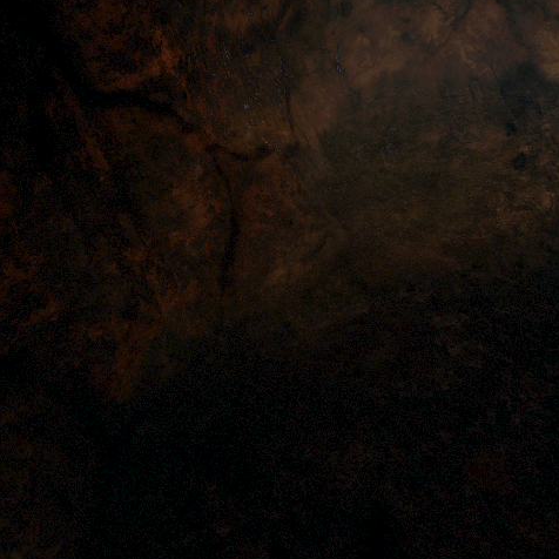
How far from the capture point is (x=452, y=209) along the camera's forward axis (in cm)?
403

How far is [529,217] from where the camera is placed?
12.1 ft

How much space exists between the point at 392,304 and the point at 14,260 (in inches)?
103

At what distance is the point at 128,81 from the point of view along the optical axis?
2.32 meters

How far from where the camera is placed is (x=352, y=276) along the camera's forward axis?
3304mm

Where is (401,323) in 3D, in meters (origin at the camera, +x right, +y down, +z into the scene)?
(0.89, 0.32, 2.89)

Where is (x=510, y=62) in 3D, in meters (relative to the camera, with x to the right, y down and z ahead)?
(3.60, -3.42, 6.26)

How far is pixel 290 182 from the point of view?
3521 mm

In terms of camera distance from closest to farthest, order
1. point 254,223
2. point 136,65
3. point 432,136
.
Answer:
point 136,65 → point 254,223 → point 432,136

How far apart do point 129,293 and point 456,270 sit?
2580 mm

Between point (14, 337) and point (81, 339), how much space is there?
38 cm

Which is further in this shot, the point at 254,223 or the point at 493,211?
the point at 493,211

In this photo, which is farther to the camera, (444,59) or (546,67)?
(444,59)

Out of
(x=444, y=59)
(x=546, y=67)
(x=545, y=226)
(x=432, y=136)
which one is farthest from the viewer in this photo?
(x=444, y=59)

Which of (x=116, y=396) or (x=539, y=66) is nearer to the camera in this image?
(x=116, y=396)

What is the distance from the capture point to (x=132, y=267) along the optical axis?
2650 mm

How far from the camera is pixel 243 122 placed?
354 centimetres

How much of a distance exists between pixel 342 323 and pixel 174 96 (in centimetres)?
208

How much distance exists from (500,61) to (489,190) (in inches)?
140

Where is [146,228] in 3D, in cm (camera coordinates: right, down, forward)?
(-102, -39, 277)

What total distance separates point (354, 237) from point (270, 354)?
1527 mm

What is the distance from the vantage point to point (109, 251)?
2.51 meters

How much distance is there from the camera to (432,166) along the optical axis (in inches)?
183
